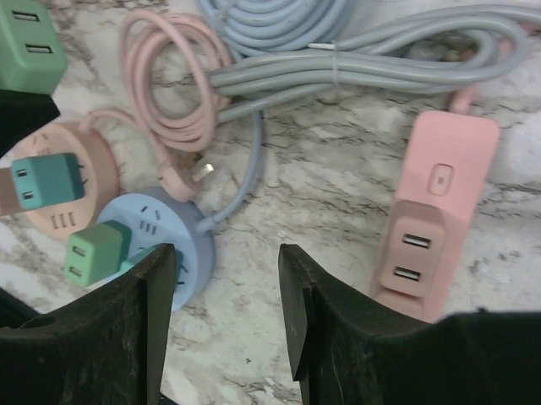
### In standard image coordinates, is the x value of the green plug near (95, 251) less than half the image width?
yes

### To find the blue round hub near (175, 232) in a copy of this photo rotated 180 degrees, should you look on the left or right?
right

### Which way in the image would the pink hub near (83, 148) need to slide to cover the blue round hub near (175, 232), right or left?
right

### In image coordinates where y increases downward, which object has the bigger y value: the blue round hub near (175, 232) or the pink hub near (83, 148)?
the blue round hub

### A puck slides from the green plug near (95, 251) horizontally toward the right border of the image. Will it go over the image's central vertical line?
yes

